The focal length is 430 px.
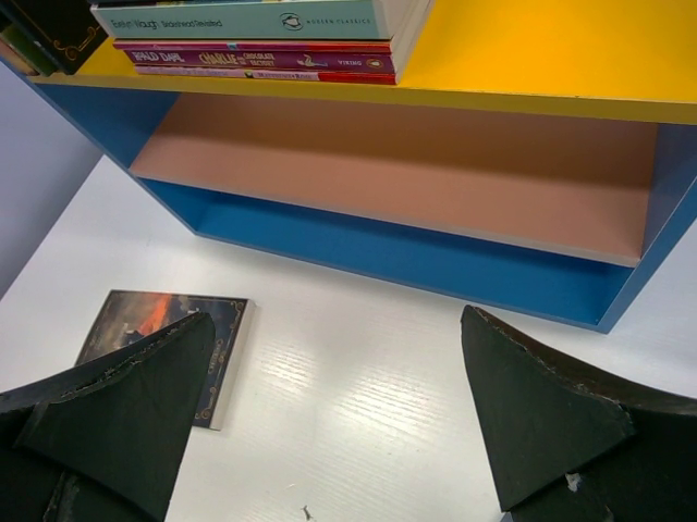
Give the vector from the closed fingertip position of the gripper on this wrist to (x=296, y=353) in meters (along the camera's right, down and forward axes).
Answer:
(-0.053, 0.079, 0.318)

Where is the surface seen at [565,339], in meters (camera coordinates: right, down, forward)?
(0.202, 0.071, 0.400)

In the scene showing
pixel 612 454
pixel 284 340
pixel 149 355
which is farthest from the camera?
pixel 284 340

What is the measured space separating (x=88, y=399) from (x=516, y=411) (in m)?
0.090

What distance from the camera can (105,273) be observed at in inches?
23.70

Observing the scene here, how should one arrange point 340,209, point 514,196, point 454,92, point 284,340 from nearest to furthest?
point 454,92
point 514,196
point 340,209
point 284,340

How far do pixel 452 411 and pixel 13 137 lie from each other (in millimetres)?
731

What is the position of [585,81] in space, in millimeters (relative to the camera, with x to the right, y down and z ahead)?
(107, -84, 194)

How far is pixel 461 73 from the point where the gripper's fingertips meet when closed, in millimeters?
147

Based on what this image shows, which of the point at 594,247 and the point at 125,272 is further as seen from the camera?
the point at 125,272

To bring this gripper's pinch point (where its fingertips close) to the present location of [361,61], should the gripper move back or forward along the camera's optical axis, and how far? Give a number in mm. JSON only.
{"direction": "forward", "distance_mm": 69}

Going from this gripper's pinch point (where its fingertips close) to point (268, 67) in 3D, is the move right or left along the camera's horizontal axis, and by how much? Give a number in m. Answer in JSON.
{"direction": "left", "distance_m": 0.042}

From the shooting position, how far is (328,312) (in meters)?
0.481

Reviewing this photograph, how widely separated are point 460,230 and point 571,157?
0.101 meters

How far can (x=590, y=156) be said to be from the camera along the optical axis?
1.054 feet

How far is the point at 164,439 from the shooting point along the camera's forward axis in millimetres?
111

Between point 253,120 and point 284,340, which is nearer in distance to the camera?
point 253,120

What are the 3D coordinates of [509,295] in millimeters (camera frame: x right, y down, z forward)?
(157, 31, 425)

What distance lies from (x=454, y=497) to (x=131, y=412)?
1.138 feet

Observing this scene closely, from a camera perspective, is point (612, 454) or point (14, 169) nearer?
point (612, 454)

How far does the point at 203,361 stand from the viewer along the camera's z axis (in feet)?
0.457

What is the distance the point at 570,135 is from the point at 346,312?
0.273 metres

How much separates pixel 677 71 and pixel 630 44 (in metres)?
0.026

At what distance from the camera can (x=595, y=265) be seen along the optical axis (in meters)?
0.413

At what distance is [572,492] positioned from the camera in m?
0.074

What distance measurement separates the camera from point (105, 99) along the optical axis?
0.424 m

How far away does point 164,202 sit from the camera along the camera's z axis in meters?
0.522
